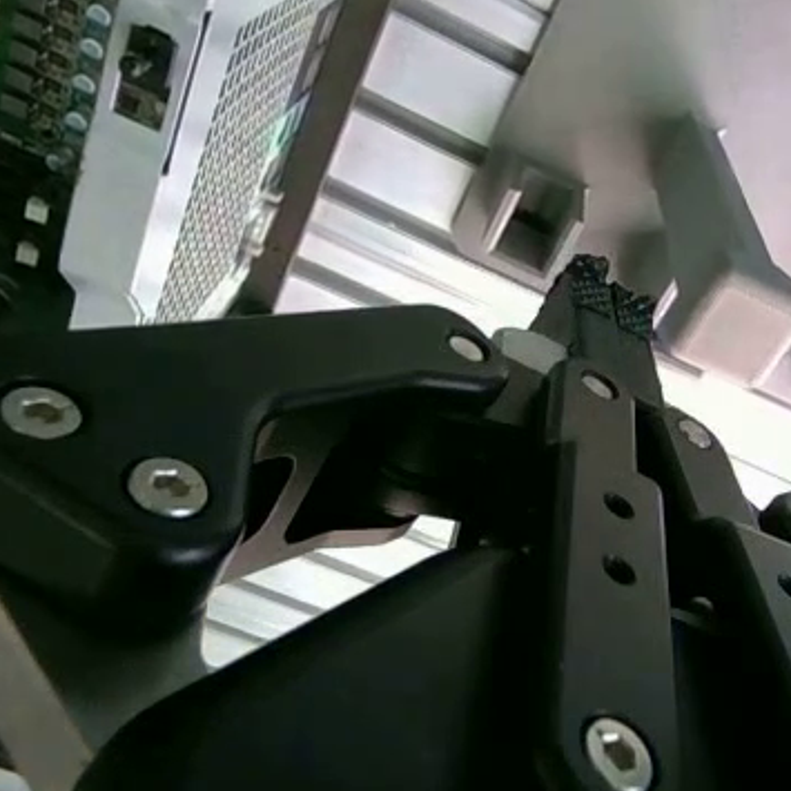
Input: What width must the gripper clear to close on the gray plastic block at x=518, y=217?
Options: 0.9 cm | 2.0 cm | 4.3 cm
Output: 4.3 cm
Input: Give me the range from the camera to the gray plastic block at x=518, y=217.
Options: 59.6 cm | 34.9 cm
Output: 34.9 cm
